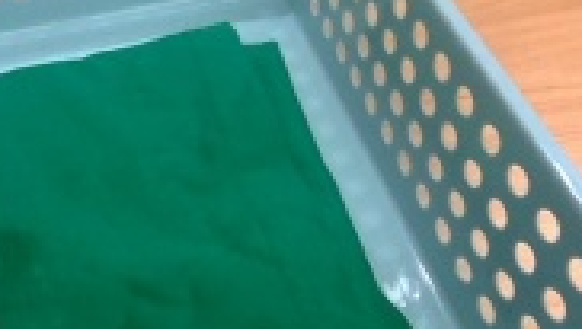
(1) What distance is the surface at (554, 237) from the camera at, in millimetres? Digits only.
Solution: 182
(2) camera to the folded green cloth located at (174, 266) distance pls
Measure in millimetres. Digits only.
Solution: 214
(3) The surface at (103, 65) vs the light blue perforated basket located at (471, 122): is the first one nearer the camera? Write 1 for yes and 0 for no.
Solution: 0
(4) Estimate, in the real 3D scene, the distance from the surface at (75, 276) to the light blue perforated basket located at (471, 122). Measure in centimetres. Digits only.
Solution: 12.8
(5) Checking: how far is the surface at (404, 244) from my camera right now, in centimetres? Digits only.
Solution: 25.5
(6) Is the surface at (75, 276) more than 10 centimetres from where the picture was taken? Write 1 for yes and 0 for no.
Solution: 1
